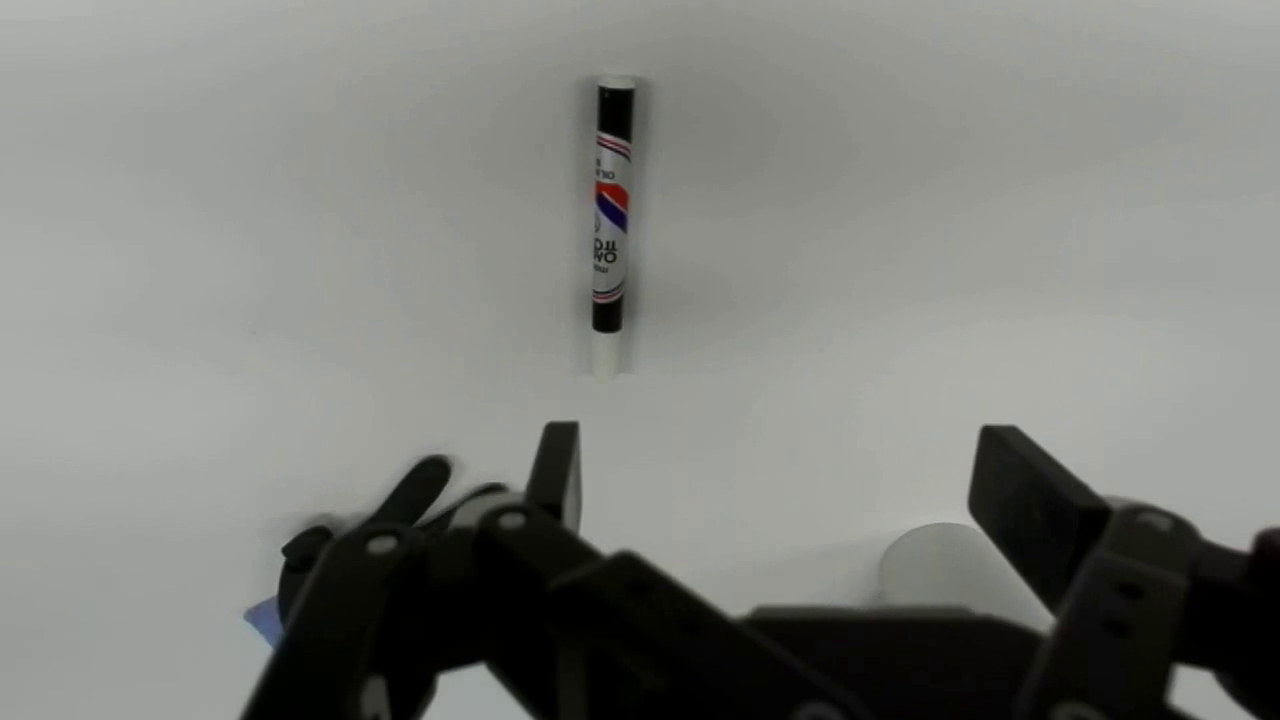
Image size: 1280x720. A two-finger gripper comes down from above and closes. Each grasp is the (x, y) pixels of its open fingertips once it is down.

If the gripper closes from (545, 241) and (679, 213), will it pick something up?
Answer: Yes

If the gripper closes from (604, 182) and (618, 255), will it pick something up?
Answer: No

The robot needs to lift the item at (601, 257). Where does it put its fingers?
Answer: [[573, 218], [649, 221]]

